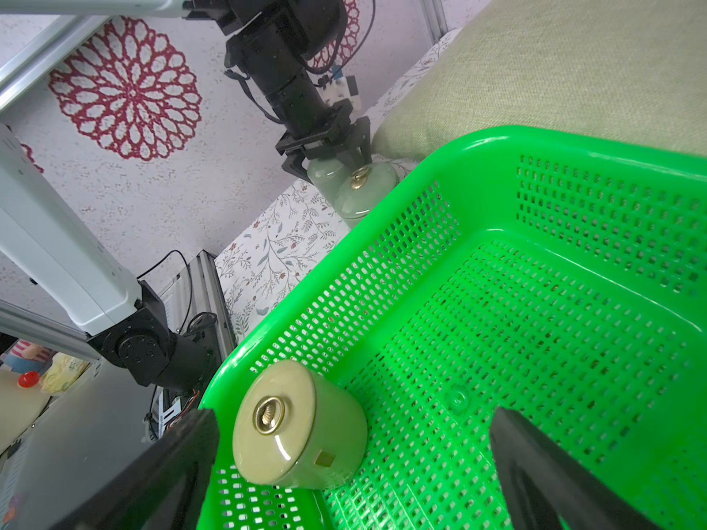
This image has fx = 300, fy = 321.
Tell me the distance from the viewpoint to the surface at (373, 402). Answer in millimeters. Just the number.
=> 287
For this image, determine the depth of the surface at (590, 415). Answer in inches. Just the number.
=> 8.2
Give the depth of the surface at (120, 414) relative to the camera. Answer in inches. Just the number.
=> 19.6
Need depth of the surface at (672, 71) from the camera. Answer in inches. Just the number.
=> 7.4
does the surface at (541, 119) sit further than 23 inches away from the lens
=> nope
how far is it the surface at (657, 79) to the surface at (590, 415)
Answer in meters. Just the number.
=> 0.214
